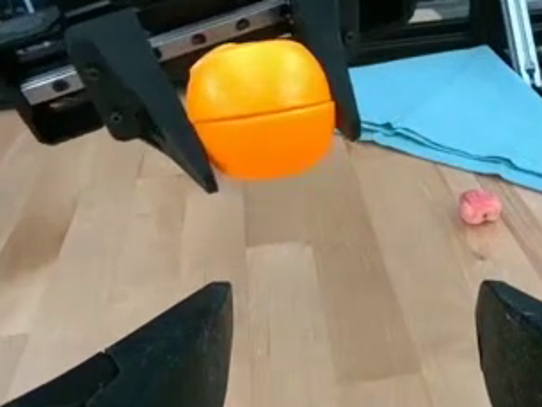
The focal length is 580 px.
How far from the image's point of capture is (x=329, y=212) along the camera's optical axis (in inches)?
17.42

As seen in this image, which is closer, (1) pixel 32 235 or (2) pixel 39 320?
(2) pixel 39 320

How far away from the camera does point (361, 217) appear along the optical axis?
17.06 inches

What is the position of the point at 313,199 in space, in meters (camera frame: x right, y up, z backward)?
(0.035, 0.003, -0.458)

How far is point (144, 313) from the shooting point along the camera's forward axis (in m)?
0.38

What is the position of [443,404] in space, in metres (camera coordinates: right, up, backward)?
(0.090, -0.105, -0.294)

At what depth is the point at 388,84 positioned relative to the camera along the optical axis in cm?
59.2

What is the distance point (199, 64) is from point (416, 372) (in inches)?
8.17

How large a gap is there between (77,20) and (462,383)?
0.26m

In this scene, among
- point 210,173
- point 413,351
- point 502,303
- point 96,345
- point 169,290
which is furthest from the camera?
point 169,290

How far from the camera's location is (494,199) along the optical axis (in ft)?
1.33

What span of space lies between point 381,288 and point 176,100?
207 mm

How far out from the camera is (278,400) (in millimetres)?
309

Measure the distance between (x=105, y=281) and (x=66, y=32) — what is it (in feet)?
0.73

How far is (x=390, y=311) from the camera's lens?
351 millimetres

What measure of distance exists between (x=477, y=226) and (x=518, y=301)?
1.087 feet

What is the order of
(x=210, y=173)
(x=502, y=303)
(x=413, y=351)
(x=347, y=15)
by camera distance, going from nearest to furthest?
(x=502, y=303) < (x=210, y=173) < (x=347, y=15) < (x=413, y=351)

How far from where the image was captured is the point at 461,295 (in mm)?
355

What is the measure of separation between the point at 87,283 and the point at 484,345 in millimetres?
352

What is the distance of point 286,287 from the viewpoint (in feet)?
1.25

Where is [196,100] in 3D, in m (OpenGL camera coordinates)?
(-0.025, 0.036, -0.202)

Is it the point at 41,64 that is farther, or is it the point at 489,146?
the point at 489,146

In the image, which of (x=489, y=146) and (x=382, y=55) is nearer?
(x=489, y=146)
